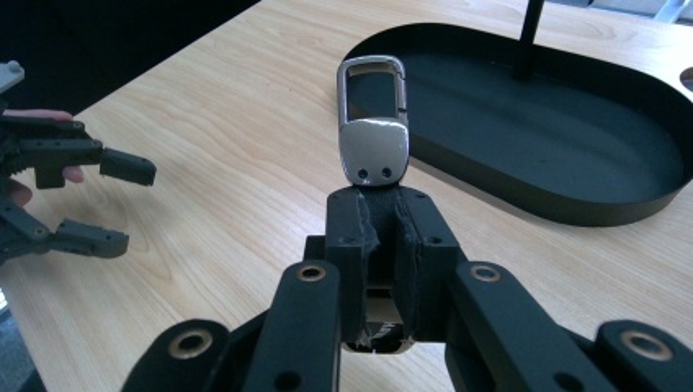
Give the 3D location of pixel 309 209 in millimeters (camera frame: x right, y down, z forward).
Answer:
(-29, 12, 290)

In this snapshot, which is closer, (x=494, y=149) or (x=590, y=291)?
(x=590, y=291)

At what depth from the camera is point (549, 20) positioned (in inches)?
15.80

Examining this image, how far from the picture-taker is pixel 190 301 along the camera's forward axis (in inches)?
10.11

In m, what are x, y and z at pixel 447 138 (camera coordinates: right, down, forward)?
(0.089, -0.051, 0.312)

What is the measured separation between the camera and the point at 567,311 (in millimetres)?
214

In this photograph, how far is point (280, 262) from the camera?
0.869 ft

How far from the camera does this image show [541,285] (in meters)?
0.226

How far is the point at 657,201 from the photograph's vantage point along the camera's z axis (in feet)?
0.722

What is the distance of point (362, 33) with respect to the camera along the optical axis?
0.442 m

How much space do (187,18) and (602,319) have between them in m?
1.208

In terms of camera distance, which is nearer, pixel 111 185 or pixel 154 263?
pixel 154 263

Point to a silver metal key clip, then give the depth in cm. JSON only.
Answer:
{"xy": [373, 129], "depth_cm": 11.5}

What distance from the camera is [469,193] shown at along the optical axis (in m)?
0.275

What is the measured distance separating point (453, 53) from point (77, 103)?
97.4 cm

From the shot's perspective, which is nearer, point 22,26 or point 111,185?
point 111,185

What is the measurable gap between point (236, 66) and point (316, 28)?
11.7 cm

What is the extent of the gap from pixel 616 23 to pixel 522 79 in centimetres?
14.5
